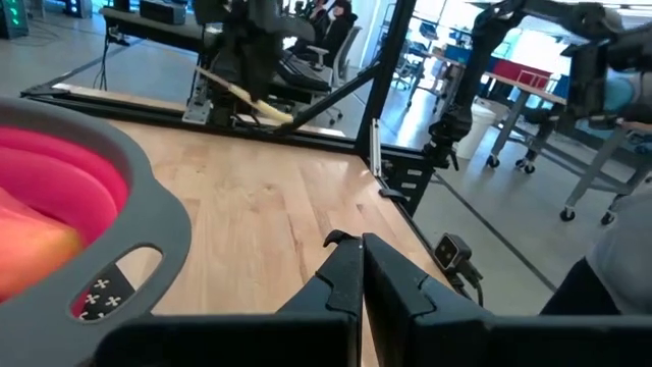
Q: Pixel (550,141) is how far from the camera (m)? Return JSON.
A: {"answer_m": 4.039}
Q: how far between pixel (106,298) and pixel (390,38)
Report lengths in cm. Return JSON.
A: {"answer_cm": 75.1}
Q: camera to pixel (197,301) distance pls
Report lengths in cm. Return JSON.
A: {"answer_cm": 36.5}
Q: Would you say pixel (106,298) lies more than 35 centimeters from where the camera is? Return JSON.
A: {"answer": false}
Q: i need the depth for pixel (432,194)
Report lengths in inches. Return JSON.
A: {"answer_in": 117.8}
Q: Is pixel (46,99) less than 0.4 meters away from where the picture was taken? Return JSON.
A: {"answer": false}
